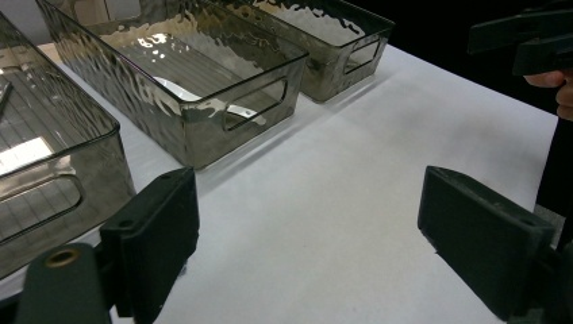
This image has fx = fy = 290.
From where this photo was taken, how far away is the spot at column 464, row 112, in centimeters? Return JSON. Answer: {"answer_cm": 42.2}
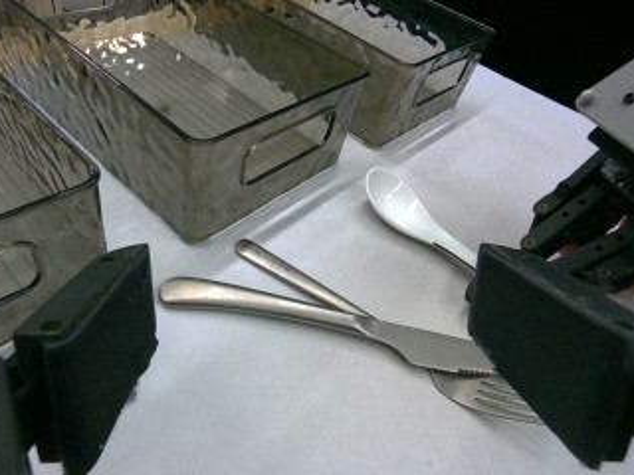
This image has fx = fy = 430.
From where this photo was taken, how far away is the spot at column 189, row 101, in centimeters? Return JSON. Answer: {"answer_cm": 35.6}
